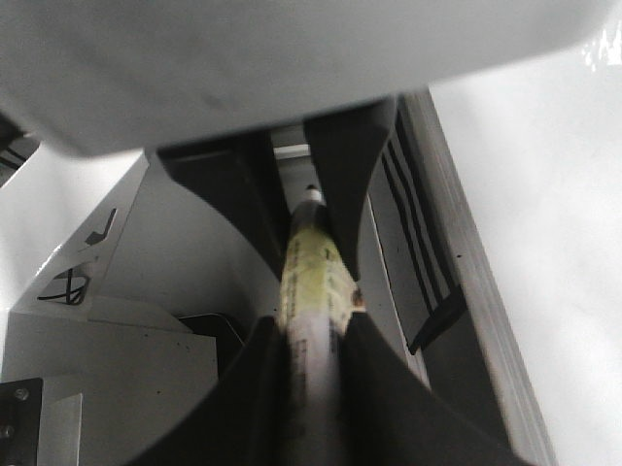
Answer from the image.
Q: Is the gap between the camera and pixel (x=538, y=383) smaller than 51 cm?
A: Yes.
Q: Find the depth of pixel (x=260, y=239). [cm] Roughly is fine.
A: Pixel (x=260, y=239) is at a depth of 14 cm.
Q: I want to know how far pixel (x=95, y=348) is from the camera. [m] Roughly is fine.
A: The z-distance from the camera to pixel (x=95, y=348) is 0.56 m.
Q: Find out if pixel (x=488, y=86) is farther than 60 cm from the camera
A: No.
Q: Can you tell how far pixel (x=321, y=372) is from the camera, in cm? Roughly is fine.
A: The distance from the camera to pixel (x=321, y=372) is 10 cm.
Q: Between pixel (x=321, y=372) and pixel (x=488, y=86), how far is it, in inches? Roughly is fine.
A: As the crow flies, pixel (x=488, y=86) to pixel (x=321, y=372) is 10 in.
